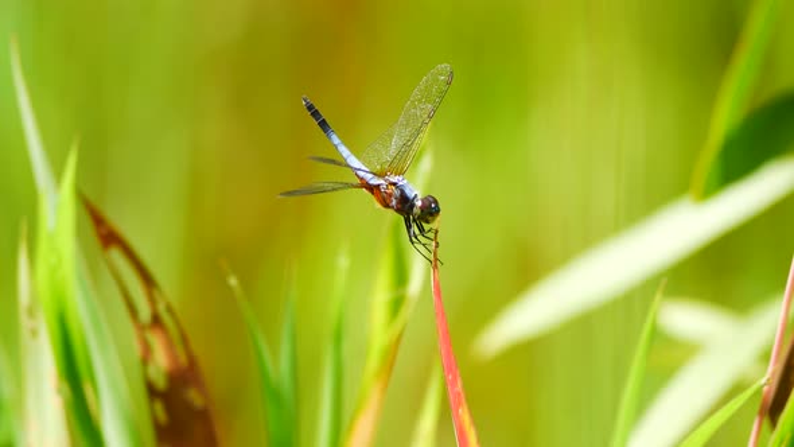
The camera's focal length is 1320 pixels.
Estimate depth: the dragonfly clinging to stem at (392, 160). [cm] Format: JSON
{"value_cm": 24.0}
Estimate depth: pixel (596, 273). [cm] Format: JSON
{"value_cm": 22.7}
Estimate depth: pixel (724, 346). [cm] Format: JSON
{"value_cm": 21.6}
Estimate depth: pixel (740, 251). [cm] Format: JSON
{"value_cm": 32.7}
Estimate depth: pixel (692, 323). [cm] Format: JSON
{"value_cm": 24.7}
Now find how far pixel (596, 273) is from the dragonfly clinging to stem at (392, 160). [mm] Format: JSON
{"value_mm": 43}
